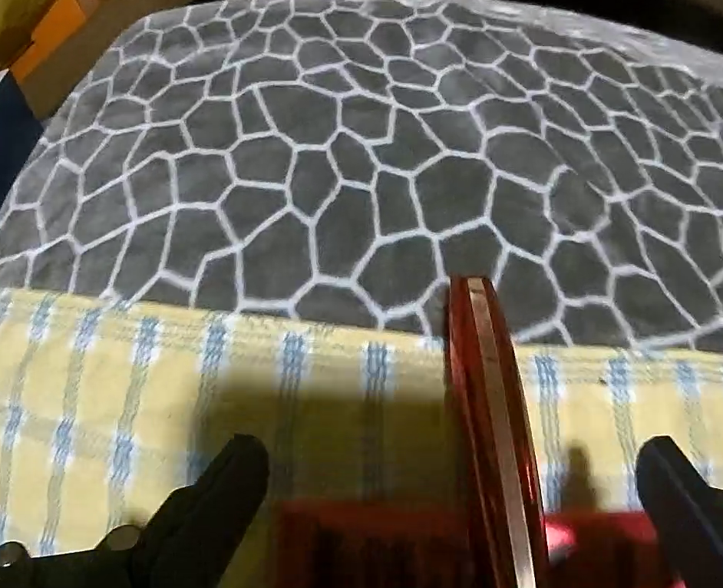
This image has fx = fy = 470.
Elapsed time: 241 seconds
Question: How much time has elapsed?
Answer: 241 seconds

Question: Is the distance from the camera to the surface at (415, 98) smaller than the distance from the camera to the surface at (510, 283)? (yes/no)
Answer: No

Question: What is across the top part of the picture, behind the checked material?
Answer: It is a grey fabric with a white web-like pattern.

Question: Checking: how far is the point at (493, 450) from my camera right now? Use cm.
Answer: Close to 12.2 cm.

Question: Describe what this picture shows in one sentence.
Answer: A shiny red object with a pale stripe stands upright between two dark gripper fingers, over a yellow and blue checked cloth, with a grey fabric covered in white cell-like lines behind it.

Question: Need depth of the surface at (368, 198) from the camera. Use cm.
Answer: Looks like 18.8 cm.

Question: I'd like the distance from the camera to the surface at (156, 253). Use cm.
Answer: Close to 18.0 cm.

